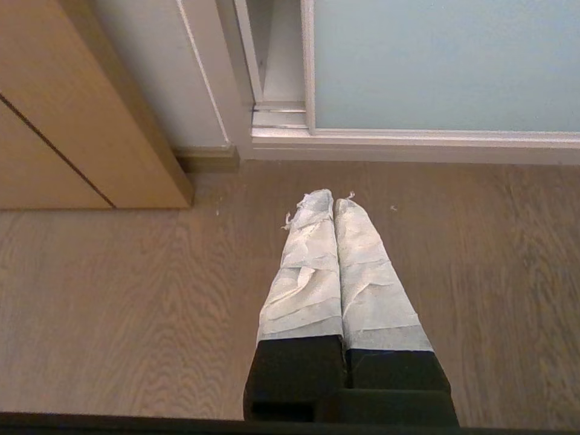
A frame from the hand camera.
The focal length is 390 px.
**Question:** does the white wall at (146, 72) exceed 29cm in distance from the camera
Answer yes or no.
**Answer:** yes

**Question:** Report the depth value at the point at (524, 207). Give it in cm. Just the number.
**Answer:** 80.0

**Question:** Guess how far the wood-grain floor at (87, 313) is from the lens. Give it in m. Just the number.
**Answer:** 0.751

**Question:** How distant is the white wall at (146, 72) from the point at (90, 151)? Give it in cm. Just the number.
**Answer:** 15.6

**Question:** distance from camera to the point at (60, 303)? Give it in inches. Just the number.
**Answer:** 30.1

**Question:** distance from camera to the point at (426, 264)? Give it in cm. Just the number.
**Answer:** 75.7

